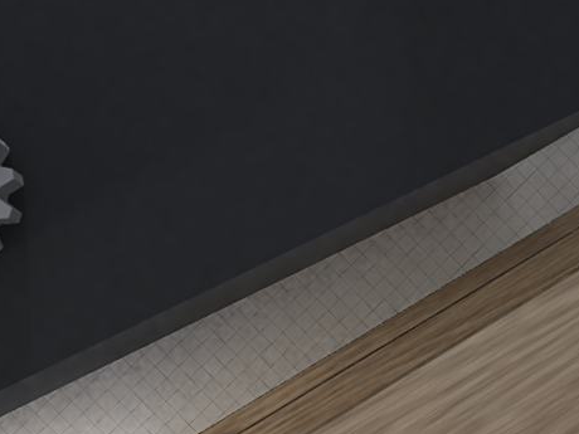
Estimate the camera's range to the spot at pixel (x=170, y=218). Approximately 380 mm.
So how far away from us is the spot at pixel (x=399, y=312) in this picture? Approximately 788 mm.
Camera-to-spot at pixel (x=312, y=366) range? Approximately 772 mm.
Can you estimate how far the spot at pixel (x=170, y=218) is from the spot at pixel (x=475, y=303)? Approximately 267 mm.
Could you work out the distance between the spot at pixel (x=399, y=312) and the spot at pixel (x=312, y=366)? Approximately 68 mm.
Which is nearer in depth, the spot at pixel (x=392, y=336) or the spot at pixel (x=130, y=250)? The spot at pixel (x=130, y=250).
Which object lies further away from the lens, the spot at pixel (x=475, y=303) or the spot at pixel (x=302, y=296)? The spot at pixel (x=302, y=296).
